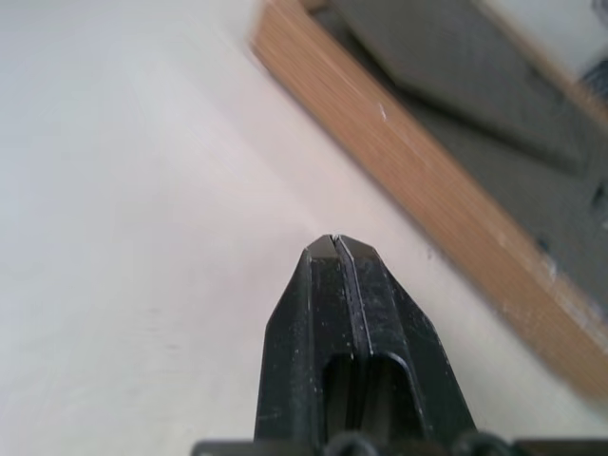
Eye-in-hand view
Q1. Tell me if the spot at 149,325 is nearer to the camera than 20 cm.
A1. yes

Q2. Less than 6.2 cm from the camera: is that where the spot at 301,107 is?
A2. no

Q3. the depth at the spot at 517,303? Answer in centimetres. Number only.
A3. 12.2

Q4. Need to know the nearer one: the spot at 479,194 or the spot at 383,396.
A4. spot at 383,396

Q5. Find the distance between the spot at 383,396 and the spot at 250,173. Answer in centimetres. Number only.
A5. 8.4

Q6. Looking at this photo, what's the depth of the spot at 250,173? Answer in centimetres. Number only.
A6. 12.3

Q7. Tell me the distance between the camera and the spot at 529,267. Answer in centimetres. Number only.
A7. 11.6

